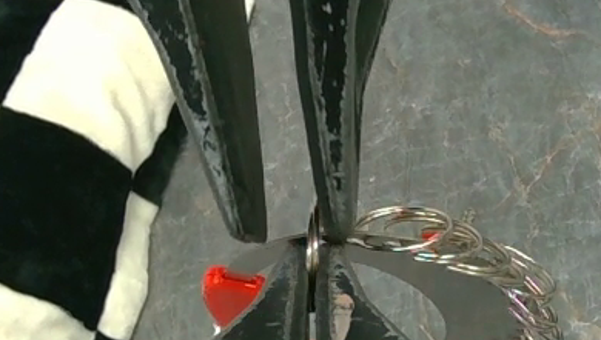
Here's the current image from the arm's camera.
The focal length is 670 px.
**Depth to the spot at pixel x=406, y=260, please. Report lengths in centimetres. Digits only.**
15.3

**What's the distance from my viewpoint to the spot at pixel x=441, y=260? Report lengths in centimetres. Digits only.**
15.4

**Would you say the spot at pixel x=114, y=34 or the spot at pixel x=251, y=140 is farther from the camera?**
spot at pixel x=114, y=34

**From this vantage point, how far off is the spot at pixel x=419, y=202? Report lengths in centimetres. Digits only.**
53.8

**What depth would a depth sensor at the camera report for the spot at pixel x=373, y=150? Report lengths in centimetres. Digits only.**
58.9

